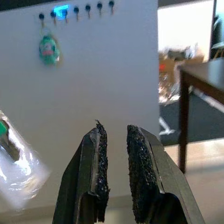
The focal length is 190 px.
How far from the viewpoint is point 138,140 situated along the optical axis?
91 millimetres

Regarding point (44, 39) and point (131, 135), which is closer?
point (131, 135)

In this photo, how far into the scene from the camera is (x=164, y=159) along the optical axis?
0.08 m

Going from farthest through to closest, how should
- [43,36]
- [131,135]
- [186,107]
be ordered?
[186,107], [43,36], [131,135]

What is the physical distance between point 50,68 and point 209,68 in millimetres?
681

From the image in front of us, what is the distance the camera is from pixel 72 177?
2.87 inches

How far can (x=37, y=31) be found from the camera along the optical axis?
624 mm

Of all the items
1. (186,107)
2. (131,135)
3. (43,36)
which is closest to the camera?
(131,135)

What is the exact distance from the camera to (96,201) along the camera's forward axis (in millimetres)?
68

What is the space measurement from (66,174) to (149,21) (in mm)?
684

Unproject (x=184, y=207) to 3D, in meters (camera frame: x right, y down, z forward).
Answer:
(0.024, 0.032, 0.066)

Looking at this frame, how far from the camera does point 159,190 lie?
2.70 inches

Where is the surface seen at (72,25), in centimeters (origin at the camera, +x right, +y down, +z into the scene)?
(-13.5, -29.3, 62.8)

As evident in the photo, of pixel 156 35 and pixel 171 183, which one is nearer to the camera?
pixel 171 183

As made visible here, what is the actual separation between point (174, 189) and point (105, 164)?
0.03m

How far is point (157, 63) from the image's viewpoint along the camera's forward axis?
0.73 metres

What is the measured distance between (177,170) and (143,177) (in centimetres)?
1.6

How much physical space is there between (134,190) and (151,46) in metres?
0.69

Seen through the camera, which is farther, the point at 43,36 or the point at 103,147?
the point at 43,36

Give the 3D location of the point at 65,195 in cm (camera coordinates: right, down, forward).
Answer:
(-1.7, 3.0, 6.7)

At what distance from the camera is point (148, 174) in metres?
0.07

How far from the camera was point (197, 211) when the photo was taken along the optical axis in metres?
0.06
